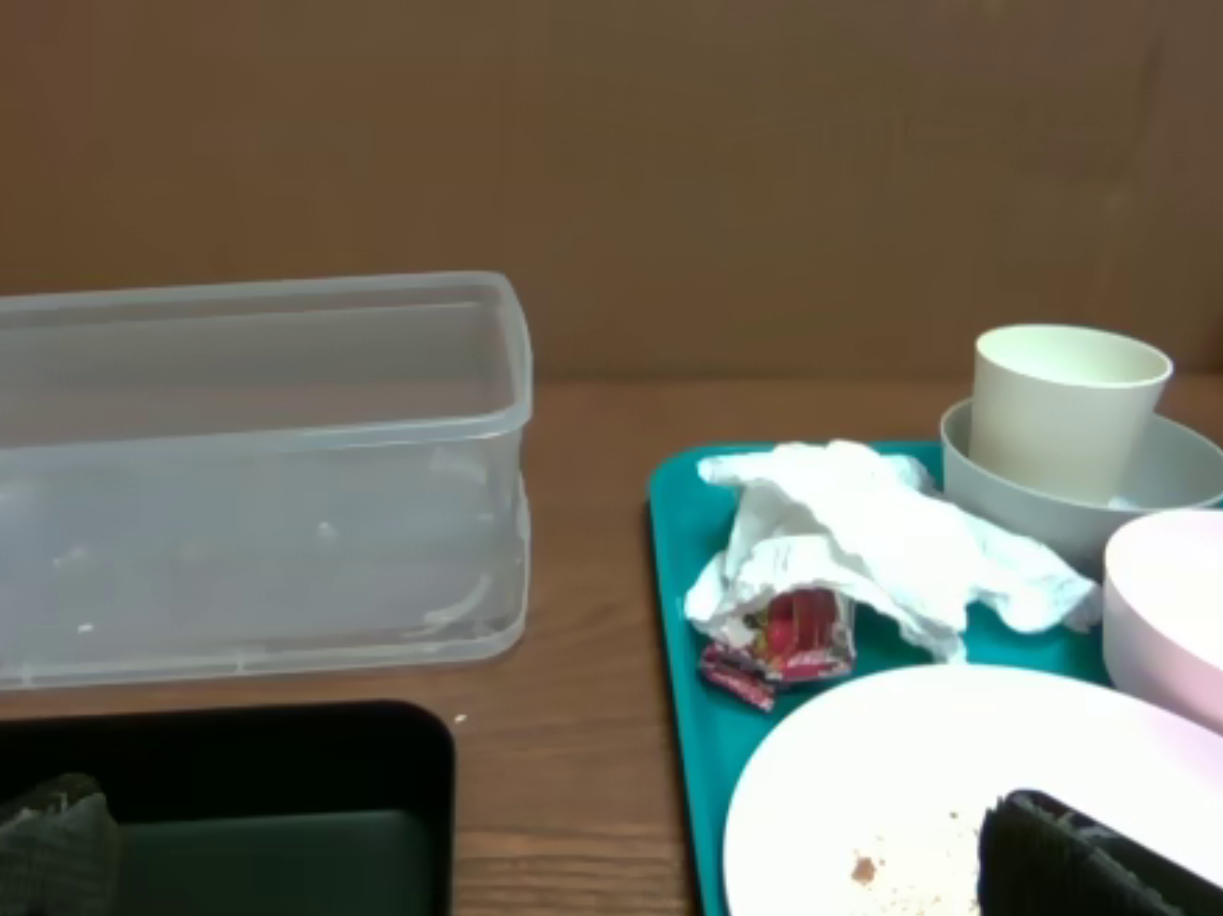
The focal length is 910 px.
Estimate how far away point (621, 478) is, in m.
0.50
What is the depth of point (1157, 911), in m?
0.07
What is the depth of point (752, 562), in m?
0.36
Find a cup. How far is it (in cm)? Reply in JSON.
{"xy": [1068, 381], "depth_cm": 37.6}
